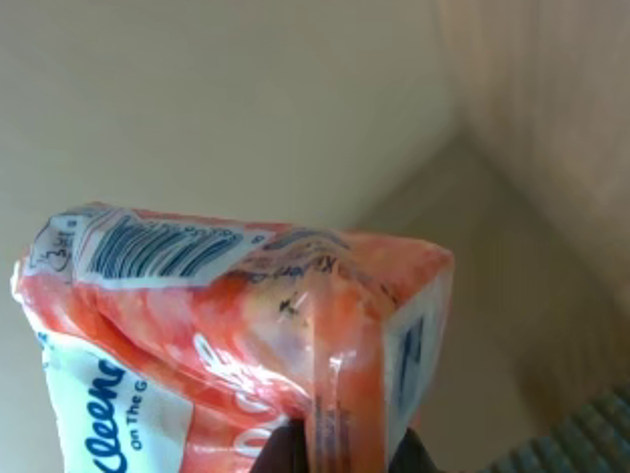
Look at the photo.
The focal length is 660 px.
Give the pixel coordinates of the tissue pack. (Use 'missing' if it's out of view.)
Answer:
226,363
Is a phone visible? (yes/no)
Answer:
no
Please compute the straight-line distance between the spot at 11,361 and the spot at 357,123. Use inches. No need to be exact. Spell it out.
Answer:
thirteen inches
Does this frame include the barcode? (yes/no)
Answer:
yes
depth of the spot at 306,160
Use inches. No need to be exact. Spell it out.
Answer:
twenty-three inches
